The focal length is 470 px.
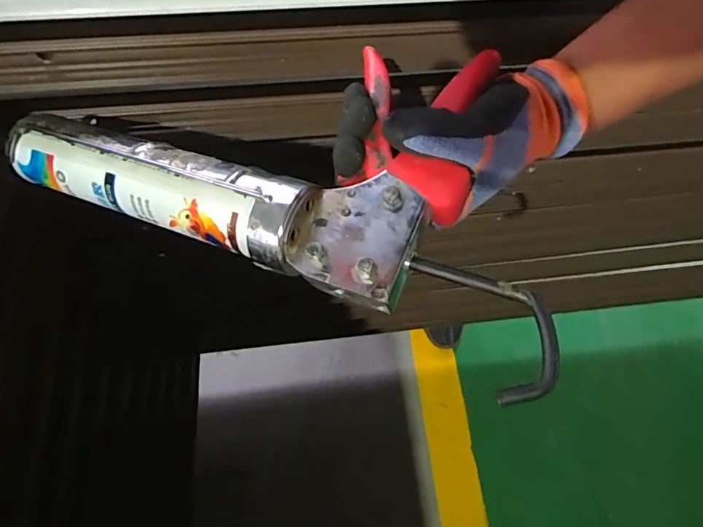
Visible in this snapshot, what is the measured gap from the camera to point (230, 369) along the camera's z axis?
1118 millimetres

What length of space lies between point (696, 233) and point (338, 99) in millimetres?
752

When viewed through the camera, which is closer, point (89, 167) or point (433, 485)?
point (89, 167)

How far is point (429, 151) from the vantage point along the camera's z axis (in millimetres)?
247

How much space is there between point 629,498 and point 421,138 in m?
1.118

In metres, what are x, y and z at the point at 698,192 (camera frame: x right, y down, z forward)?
(0.600, -0.122, 0.785)

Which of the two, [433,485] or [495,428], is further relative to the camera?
[495,428]

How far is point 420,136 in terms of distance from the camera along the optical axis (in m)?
0.245

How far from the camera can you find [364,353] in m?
1.124

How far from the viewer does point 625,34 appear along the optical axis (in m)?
0.261

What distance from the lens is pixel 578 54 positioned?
278 millimetres

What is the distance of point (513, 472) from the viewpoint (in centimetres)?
115.4

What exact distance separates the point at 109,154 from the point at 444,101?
21.5 centimetres

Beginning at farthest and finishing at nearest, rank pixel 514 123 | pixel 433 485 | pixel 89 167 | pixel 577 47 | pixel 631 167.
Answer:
pixel 433 485 → pixel 631 167 → pixel 89 167 → pixel 577 47 → pixel 514 123

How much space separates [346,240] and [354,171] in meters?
0.047

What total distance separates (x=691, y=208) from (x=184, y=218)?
86.6cm

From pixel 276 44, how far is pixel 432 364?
2.917 feet

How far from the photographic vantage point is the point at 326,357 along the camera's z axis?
3.686 feet

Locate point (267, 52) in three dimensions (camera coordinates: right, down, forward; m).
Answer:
(-0.063, -0.160, 0.356)

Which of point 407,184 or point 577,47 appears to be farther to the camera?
point 577,47

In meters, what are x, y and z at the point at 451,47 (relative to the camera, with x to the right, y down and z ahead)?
(0.080, -0.172, 0.367)

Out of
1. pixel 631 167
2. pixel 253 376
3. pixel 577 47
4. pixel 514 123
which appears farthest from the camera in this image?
pixel 253 376

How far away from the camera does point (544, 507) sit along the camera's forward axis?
1094 millimetres
